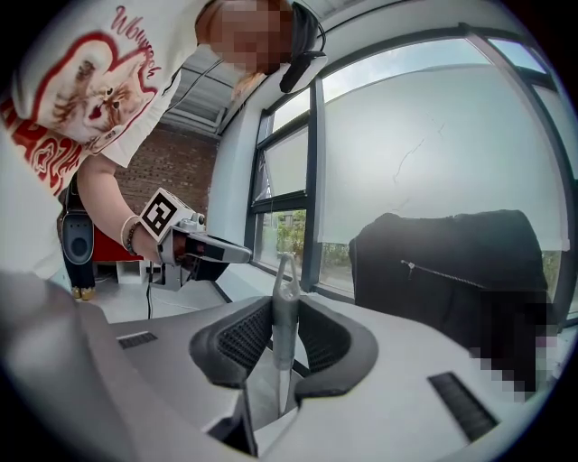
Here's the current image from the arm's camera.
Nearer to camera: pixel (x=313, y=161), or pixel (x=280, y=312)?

Pixel (x=280, y=312).

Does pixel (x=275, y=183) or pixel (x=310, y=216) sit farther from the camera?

Pixel (x=275, y=183).

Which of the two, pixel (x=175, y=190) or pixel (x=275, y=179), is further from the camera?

Pixel (x=175, y=190).

